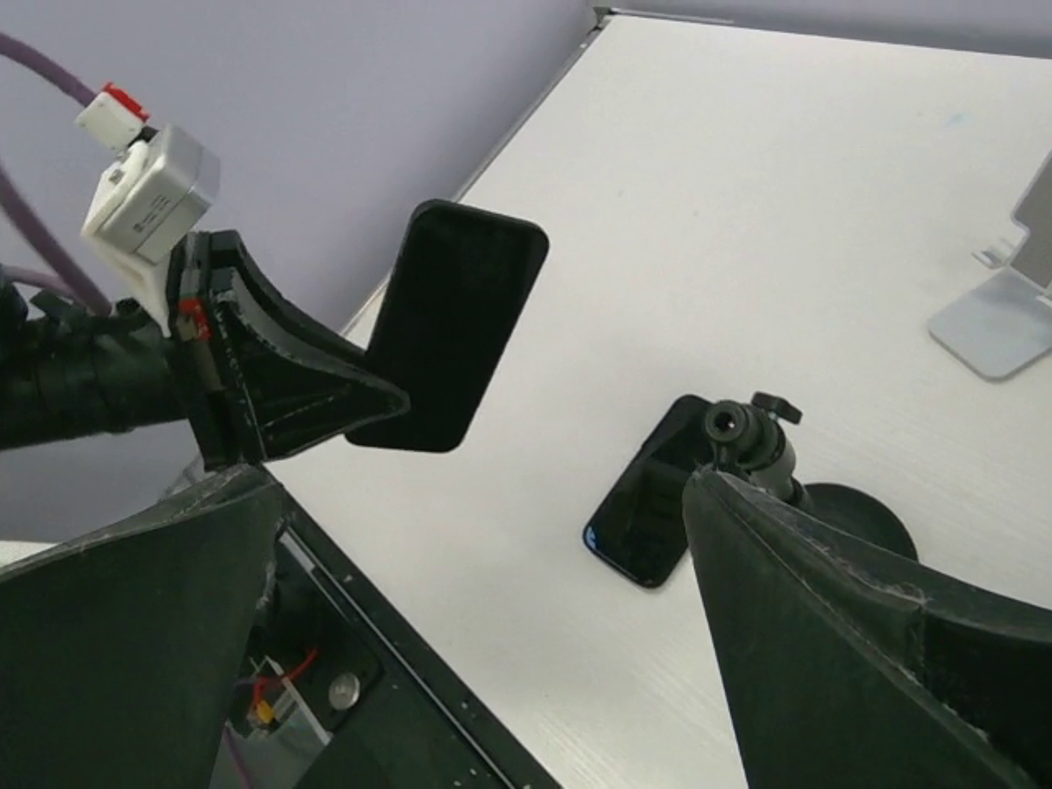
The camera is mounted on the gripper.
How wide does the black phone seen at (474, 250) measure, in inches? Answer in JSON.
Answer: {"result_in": 2.5}
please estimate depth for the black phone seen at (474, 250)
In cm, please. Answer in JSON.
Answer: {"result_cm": 32.9}
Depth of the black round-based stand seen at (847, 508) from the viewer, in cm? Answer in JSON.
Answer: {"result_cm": 47.9}
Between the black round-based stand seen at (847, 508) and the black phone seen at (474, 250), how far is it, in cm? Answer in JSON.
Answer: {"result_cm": 32.6}
